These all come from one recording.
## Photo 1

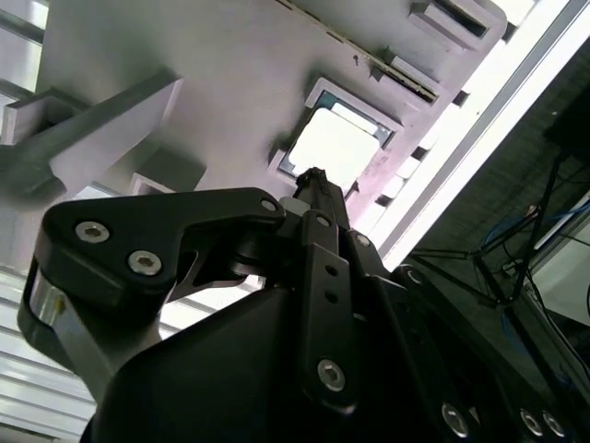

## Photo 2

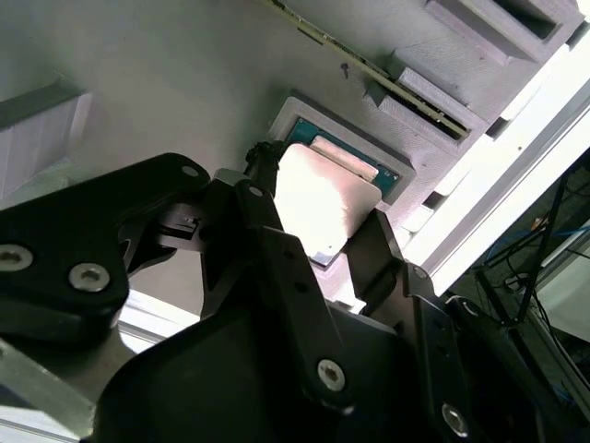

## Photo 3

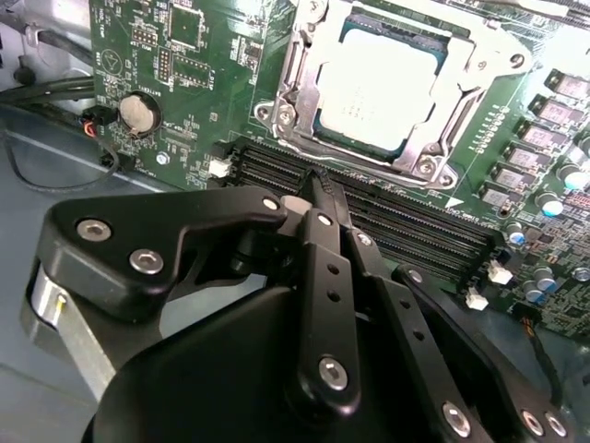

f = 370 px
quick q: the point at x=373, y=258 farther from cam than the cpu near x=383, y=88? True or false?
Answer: False
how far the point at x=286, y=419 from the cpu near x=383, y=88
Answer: About 0.134 m
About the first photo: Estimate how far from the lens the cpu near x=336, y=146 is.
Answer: About 0.212 m
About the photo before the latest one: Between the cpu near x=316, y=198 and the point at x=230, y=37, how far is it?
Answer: About 0.068 m
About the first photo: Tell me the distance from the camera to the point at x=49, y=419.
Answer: About 0.419 m
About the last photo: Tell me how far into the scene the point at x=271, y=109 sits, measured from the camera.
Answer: About 0.179 m
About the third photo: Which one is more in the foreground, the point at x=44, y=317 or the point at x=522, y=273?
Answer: The point at x=44, y=317
